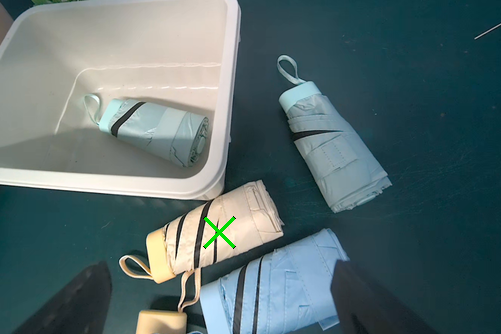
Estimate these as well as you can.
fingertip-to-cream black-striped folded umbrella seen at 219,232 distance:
198 millimetres
